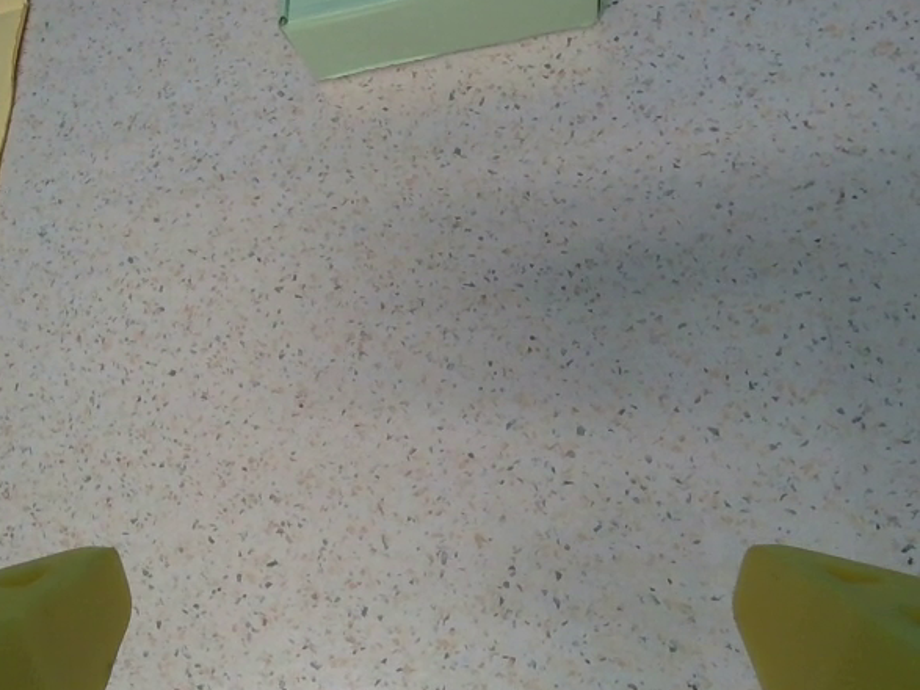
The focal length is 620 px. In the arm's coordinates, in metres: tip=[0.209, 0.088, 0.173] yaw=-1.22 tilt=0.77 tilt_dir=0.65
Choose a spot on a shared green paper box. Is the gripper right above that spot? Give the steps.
Shared green paper box: pixel (350, 21)
Where the gripper would land: (544, 540)
Gap right in the image ~ -0.071 m
Gap up in the image ~ 0.235 m
Image right, in the arm's axes = (cos(yaw), sin(yaw)) = (cos(-1.22), sin(-1.22)) = (0.344, -0.939)
Image up, in the arm's axes = (-sin(yaw), cos(yaw)) = (0.939, 0.344)
Move = gap right * image right + gap up * image up = -0.071 * (0.344, -0.939) + 0.235 * (0.939, 0.344) = (0.196, 0.148) m
Goal = tip + move = (0.209, 0.088) + (0.196, 0.148) = (0.405, 0.236) m
Length of the move = sqrt(0.196**2 + 0.148**2) = 0.246 m
Lined up (within 0.02 m)? 0.246 >= 0.02, so no
